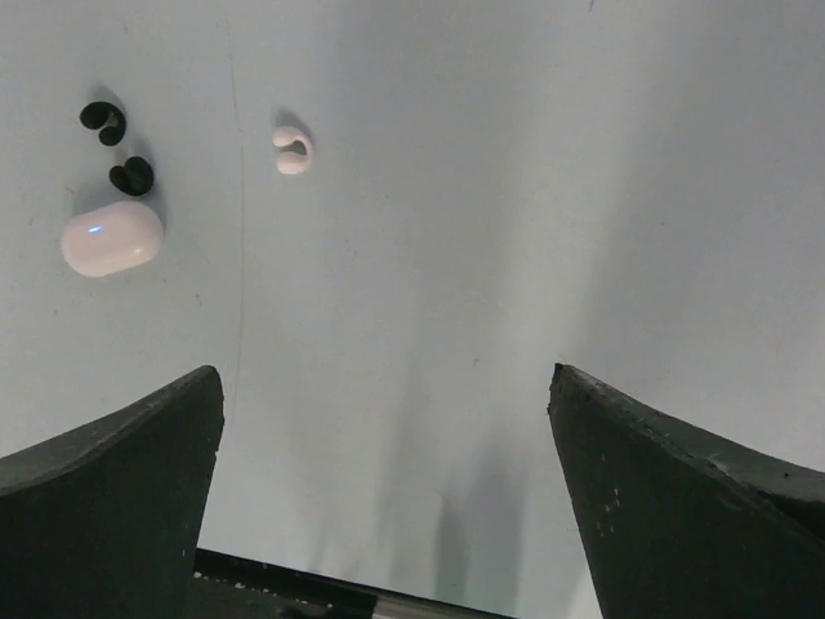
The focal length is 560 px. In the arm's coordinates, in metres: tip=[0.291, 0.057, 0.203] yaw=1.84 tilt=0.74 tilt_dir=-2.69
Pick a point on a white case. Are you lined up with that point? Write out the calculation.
White case: pixel (111, 237)
Spot straight below the gripper: (439, 291)
Gap right in the picture: about -0.208 m
Gap up in the picture: about 0.031 m
Picture right, in the arm's axes = (cos(yaw), sin(yaw)) = (cos(1.84), sin(1.84)) = (-0.266, 0.964)
Picture up, in the arm's axes = (-sin(yaw), cos(yaw)) = (-0.964, -0.266)
Move = gap right * picture right + gap up * picture up = -0.208 * (-0.266, 0.964) + 0.031 * (-0.964, -0.266) = (0.025, -0.209) m
Goal = tip + move = (0.291, 0.057) + (0.025, -0.209) = (0.316, -0.152) m
Distance to move = sqrt(0.025^2 + (-0.209)^2) = 0.210 m
Lined up (within 0.02 m)? 0.210 >= 0.02, so no
